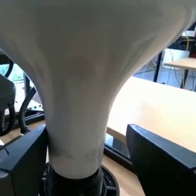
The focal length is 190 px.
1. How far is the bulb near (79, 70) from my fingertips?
0.053 m.
